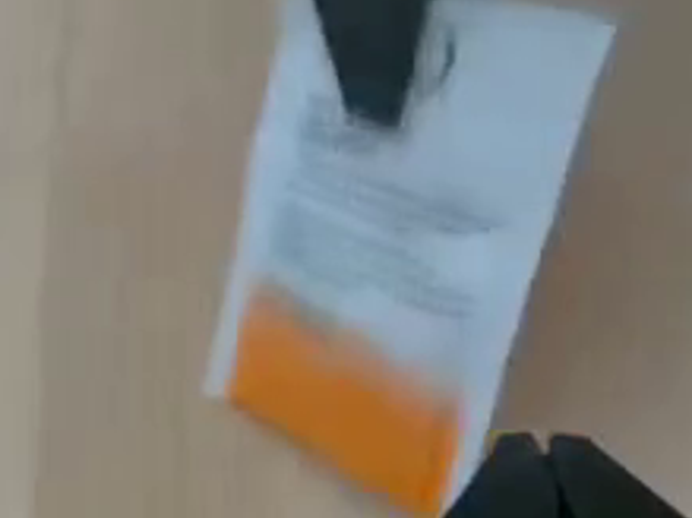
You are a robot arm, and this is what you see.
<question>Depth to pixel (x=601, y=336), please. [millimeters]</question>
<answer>Roughly 181 millimetres</answer>
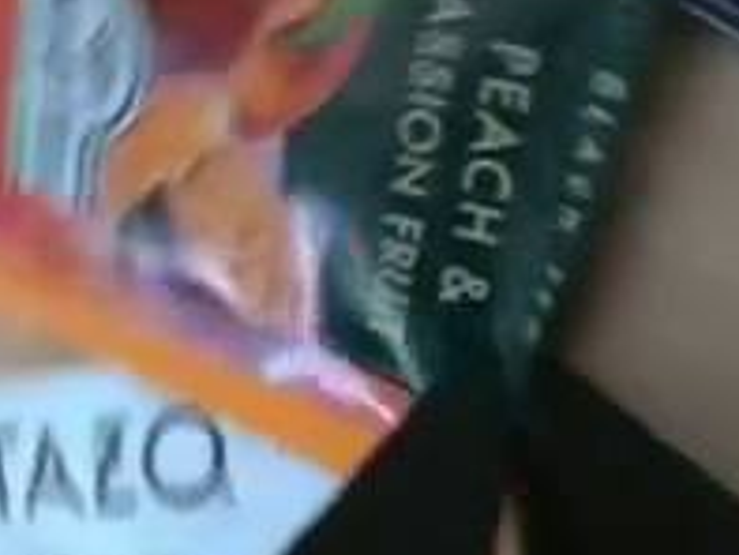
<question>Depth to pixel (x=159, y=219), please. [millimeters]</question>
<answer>Roughly 117 millimetres</answer>
